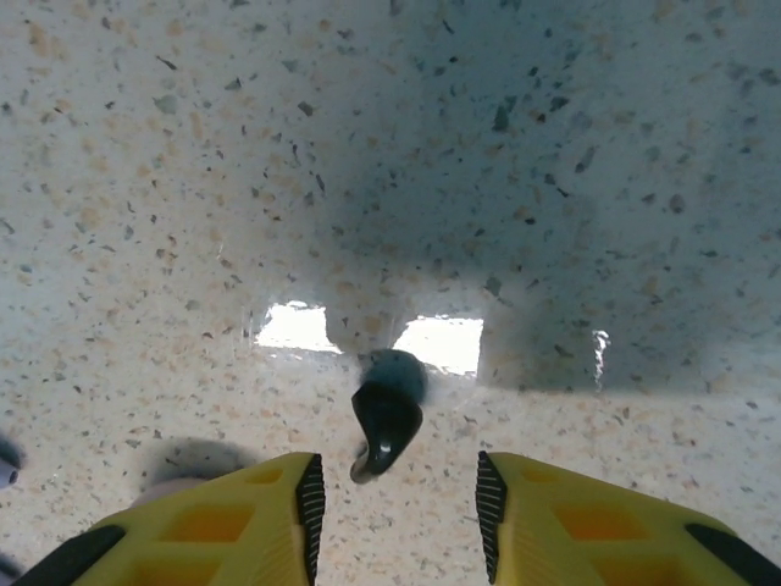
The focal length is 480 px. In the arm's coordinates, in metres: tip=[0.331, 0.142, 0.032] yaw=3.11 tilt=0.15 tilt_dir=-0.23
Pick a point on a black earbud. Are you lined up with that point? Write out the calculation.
Black earbud: pixel (386, 421)
Where the gripper would land: (407, 435)
Error right in the image: about -0.004 m
Error up in the image: about 0.003 m
Image right, in the arm's axes = (cos(yaw), sin(yaw)) = (cos(3.11), sin(3.11)) = (-1.000, 0.032)
Image up, in the arm's axes = (-sin(yaw), cos(yaw)) = (-0.032, -1.000)
Move = error right * image right + error up * image up = -0.004 * (-1.000, 0.032) + 0.003 * (-0.032, -1.000) = (0.004, -0.003) m
New position = tip + move = (0.331, 0.142) + (0.004, -0.003) = (0.335, 0.139) m
Distance to move = sqrt(0.004^2 + (-0.003)^2) = 0.005 m
Lined up (within 0.02 m)? 0.005 < 0.02, so yes
